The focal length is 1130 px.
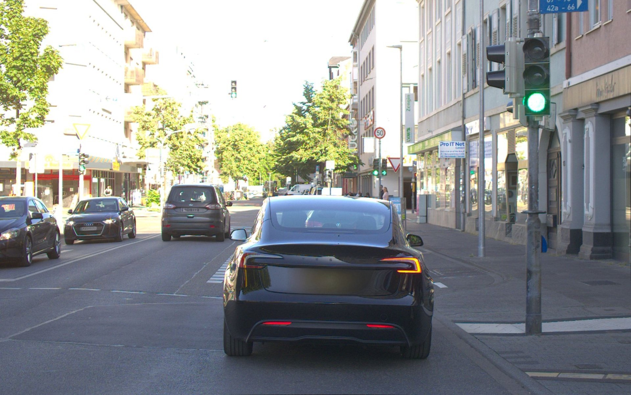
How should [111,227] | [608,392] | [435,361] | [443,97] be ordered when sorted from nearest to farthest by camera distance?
[608,392] < [435,361] < [111,227] < [443,97]

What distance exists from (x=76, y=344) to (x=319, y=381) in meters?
3.16

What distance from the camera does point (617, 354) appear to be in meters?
10.5

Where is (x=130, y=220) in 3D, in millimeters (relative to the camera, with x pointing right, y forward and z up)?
(-5675, 34923, -837)

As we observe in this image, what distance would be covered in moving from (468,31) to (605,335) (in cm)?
3139

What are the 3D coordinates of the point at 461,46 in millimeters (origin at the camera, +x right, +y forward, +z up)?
(5838, 44256, 5732)

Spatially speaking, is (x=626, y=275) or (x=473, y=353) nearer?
(x=473, y=353)

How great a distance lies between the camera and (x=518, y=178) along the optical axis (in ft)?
110

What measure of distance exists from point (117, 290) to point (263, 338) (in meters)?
8.48

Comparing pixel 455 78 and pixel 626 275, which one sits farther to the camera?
pixel 455 78

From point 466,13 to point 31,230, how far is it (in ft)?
80.9

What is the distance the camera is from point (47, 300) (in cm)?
1569

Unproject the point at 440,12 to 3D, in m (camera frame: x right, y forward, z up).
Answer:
(5.86, 51.75, 8.28)

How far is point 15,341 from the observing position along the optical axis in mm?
11400

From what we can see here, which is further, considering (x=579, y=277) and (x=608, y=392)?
(x=579, y=277)

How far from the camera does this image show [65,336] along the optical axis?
11.7 metres

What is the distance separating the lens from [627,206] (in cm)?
2347

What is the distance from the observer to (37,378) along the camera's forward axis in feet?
30.7

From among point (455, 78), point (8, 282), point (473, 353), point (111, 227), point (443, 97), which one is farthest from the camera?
point (443, 97)

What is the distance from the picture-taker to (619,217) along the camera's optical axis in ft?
76.9

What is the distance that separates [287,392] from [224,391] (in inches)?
19.1

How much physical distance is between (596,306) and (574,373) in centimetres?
531

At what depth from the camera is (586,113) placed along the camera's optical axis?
82.3ft
